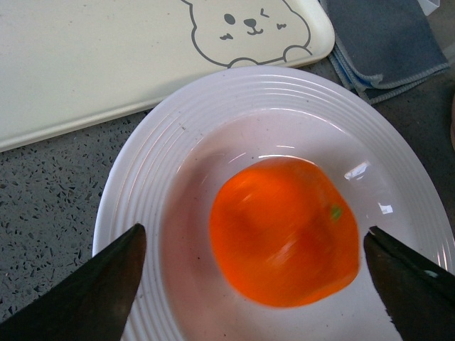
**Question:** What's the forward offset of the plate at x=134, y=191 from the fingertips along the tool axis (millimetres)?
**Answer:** 37 millimeters

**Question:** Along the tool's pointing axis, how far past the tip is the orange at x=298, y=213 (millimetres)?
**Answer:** 22 millimeters

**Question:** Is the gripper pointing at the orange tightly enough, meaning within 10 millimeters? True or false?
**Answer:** false

